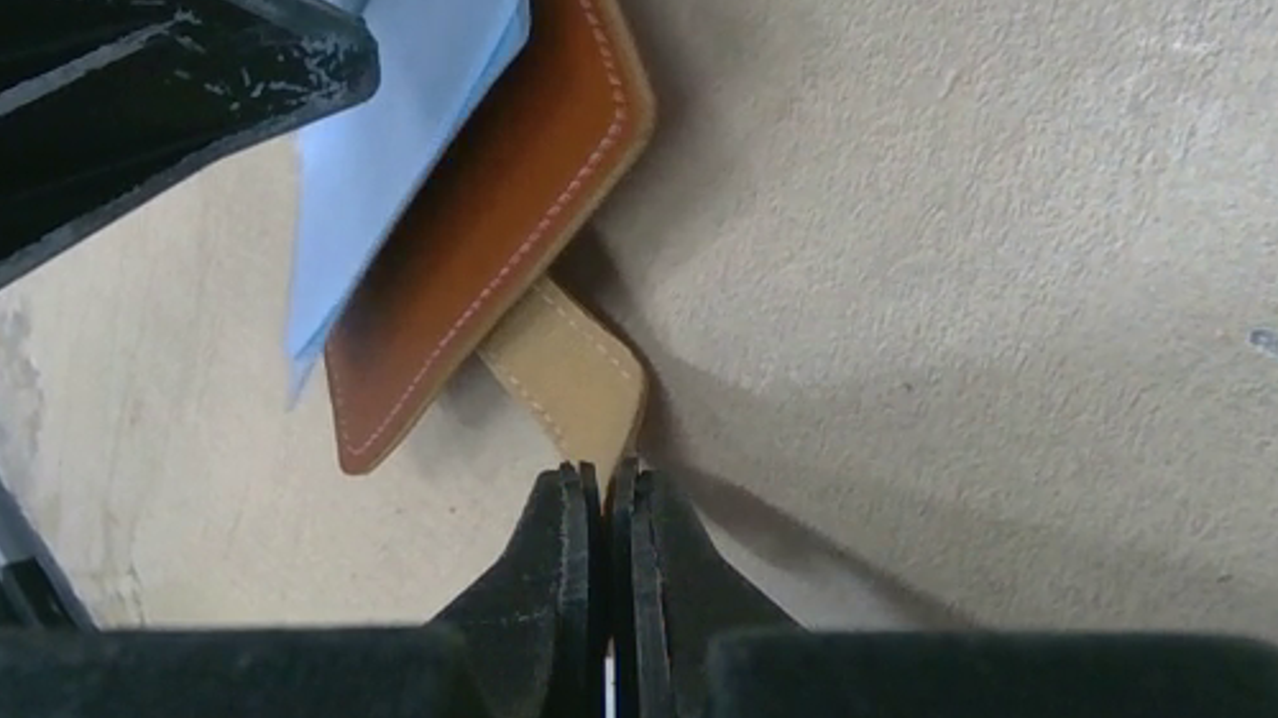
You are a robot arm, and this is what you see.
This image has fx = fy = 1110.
Width across the tan closing strap, please.
1.9 centimeters
depth of the tan closing strap
A: 28.1 centimeters
B: 17.4 centimeters
B
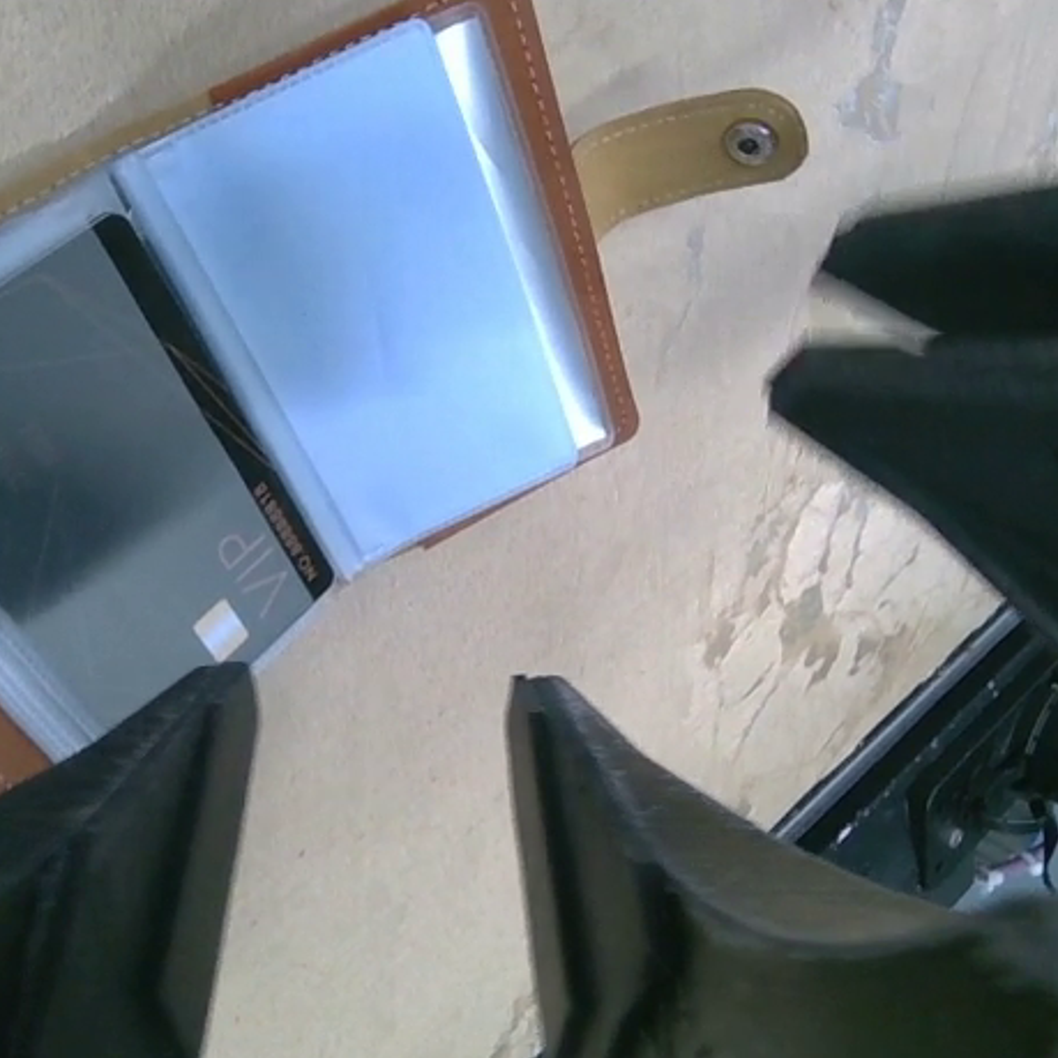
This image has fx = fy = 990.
Width across the light blue card located at (363, 289), please.
A: 3.2 centimeters
B: 5.8 centimeters
B
depth of the light blue card located at (363, 289)
A: 5.2 centimeters
B: 18.5 centimeters
C: 9.8 centimeters
D: 2.8 centimeters
B
